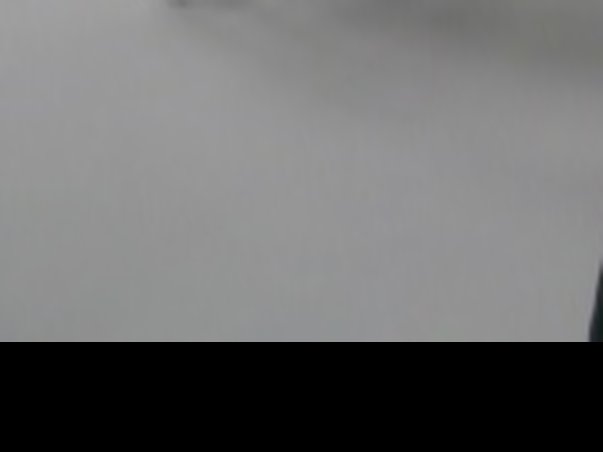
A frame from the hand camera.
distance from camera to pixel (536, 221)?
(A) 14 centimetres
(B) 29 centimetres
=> B
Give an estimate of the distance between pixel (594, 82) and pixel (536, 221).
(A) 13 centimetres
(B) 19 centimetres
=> A
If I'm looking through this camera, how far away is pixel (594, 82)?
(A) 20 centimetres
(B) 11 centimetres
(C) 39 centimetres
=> C
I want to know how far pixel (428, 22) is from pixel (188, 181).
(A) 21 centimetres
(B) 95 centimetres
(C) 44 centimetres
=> A
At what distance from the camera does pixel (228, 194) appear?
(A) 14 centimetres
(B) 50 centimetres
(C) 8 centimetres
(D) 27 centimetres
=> D
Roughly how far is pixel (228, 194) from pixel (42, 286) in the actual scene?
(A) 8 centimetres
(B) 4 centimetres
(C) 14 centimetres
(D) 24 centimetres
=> A
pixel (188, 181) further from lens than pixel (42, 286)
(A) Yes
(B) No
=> A
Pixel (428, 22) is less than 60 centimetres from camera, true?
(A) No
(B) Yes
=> B
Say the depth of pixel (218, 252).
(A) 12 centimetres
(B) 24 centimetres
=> B
